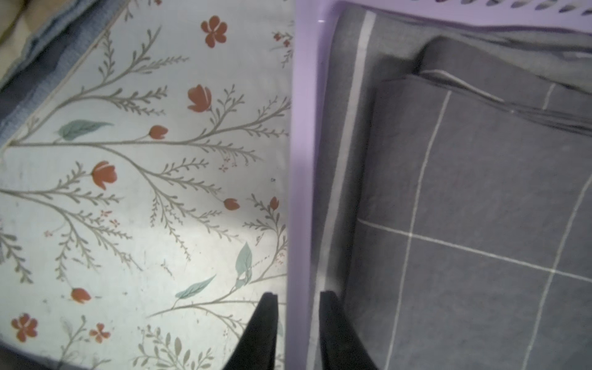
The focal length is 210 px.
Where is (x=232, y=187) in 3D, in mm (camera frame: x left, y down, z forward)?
(40, 2, 134)

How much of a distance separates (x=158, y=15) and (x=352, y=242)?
0.575 ft

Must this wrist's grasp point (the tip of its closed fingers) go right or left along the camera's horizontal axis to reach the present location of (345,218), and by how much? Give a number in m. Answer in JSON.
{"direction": "right", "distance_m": 0.031}

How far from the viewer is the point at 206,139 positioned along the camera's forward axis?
131 millimetres

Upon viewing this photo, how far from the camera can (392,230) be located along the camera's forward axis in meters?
0.095

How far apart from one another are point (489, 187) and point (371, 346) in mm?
88

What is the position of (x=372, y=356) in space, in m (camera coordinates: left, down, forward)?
(-0.037, 0.078, 0.099)

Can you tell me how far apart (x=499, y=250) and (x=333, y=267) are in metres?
0.080

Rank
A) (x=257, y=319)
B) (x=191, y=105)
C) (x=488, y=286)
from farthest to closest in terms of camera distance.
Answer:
(x=191, y=105) > (x=488, y=286) > (x=257, y=319)

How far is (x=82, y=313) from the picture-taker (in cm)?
13.3

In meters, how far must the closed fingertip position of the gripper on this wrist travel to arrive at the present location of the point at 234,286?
0.060

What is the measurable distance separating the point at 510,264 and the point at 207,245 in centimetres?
16.1

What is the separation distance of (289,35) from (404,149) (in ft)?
0.319

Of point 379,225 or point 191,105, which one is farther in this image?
point 191,105

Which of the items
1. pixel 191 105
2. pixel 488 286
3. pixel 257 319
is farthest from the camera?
pixel 191 105

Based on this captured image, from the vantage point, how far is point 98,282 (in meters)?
0.133

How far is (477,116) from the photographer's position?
9.0 cm

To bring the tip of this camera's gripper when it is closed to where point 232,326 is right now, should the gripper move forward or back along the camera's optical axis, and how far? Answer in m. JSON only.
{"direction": "forward", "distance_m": 0.044}

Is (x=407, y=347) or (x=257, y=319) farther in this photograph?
(x=407, y=347)

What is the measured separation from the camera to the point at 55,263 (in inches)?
5.14

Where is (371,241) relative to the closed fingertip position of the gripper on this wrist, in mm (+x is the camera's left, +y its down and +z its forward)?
(-37, -24, 5)

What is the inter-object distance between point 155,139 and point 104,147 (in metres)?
0.032

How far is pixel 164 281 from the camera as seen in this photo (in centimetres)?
13.5

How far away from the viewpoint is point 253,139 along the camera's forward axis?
13.3 centimetres

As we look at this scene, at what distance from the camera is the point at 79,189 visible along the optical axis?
129mm

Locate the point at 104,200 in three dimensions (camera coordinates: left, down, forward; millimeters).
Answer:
(120, 10, 130)

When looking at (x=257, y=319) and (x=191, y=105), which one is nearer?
(x=257, y=319)
